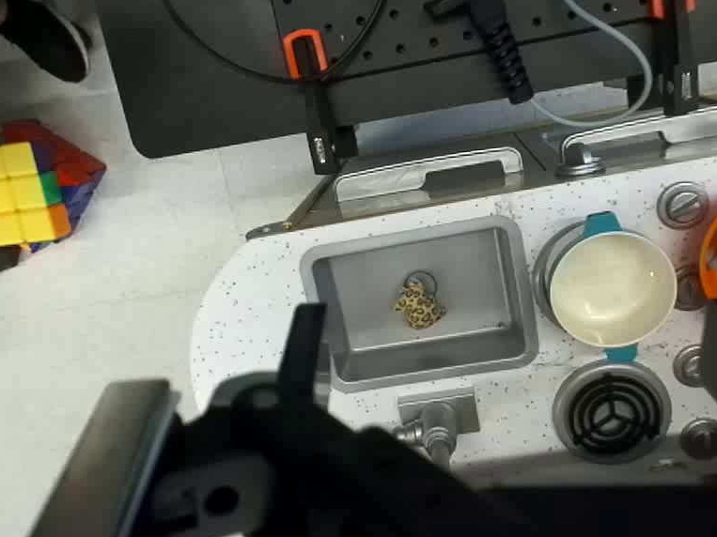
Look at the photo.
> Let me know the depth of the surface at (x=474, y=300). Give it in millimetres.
869 millimeters
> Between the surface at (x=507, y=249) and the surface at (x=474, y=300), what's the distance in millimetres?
91 millimeters
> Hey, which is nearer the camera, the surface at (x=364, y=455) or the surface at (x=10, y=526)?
The surface at (x=364, y=455)
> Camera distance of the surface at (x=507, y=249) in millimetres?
814 millimeters
